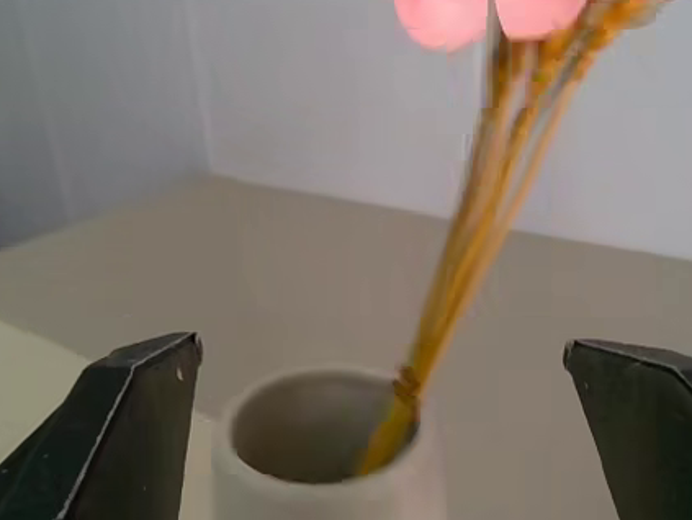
The distance between the lens and the spot at pixel column 624, row 442 is 0.087 meters.
Of the spot at pixel column 557, row 33 and the spot at pixel column 79, row 483, the camera is farther from the spot at pixel column 557, row 33.
Taking depth into account, the spot at pixel column 90, row 473 and the spot at pixel column 210, row 126 are 0.798 meters apart.
